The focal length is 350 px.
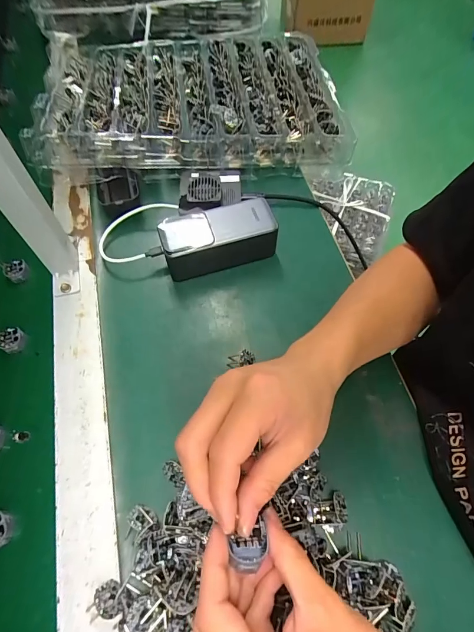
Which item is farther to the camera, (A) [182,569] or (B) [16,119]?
(B) [16,119]

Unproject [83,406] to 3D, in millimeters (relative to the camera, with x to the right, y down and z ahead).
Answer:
(-151, 89, 349)

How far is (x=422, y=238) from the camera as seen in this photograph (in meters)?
0.341

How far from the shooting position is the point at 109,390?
0.357 metres

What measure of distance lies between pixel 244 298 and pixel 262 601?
27.6 cm

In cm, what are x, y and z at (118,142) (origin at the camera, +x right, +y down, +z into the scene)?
(-14.5, -21.0, 43.2)

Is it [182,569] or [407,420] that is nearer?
[182,569]

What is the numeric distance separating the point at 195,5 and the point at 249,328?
570mm

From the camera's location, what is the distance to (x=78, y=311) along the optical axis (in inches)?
15.65

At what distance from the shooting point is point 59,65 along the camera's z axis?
51.3 cm

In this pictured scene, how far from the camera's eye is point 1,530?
0.304 m

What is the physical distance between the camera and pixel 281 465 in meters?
0.210

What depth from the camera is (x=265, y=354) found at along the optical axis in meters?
0.380

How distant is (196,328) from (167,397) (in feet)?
0.258

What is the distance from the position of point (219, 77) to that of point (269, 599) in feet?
1.947

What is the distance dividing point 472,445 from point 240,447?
215mm

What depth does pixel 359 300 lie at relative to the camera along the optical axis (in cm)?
31.9

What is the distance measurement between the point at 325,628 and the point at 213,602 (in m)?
0.056

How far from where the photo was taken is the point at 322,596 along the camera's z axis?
0.184 meters

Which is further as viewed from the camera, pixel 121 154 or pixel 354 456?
pixel 121 154

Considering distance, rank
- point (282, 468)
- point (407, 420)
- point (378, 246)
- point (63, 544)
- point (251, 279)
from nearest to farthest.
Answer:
point (282, 468) → point (63, 544) → point (407, 420) → point (251, 279) → point (378, 246)

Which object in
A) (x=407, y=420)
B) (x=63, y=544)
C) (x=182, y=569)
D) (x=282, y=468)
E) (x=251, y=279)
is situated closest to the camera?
(x=282, y=468)

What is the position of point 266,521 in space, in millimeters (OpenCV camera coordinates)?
(18, 126, 218)
